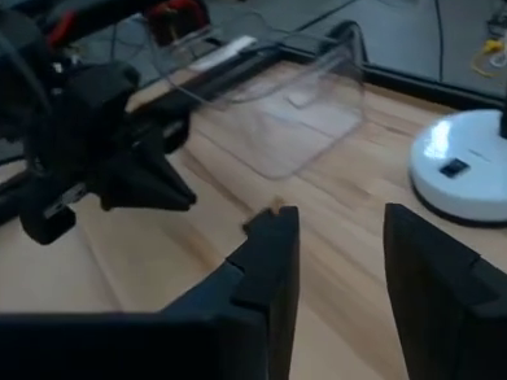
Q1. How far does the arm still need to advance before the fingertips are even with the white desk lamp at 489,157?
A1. Approximately 0.231 meters.

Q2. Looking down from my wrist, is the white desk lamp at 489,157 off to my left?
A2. No.

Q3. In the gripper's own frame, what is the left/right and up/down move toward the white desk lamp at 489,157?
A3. Right by 0.155 meters and down by 0.076 meters.

